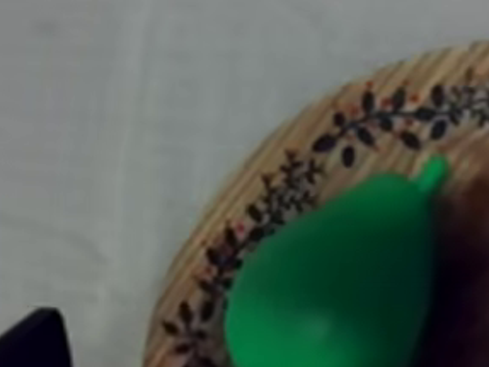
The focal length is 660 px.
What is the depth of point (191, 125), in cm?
28.3
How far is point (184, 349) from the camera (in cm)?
27.1
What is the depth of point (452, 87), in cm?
22.8
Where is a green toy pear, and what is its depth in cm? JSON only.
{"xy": [327, 308], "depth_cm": 19.2}
